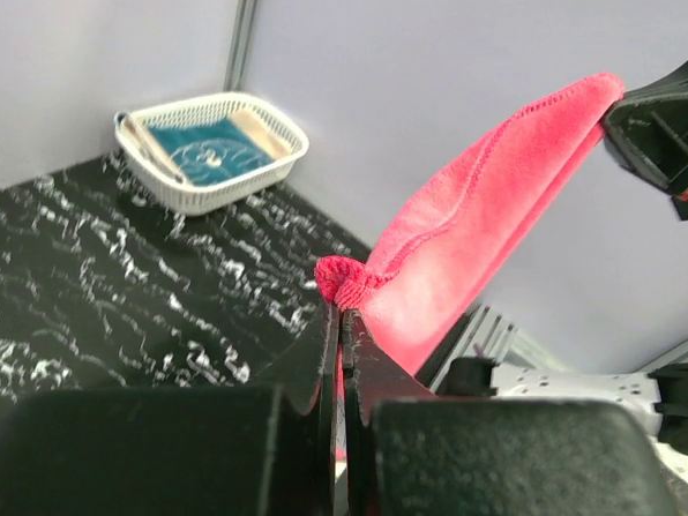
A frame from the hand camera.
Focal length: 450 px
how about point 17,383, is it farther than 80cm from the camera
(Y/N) N.
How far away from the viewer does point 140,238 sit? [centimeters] It's roughly 76.3cm from the lens.
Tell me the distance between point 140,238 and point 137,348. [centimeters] I'd say 21.2cm.
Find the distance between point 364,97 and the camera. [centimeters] 87.9cm, roughly.
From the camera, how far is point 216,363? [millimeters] I'd estimate 661mm.
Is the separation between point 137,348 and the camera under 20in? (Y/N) N.
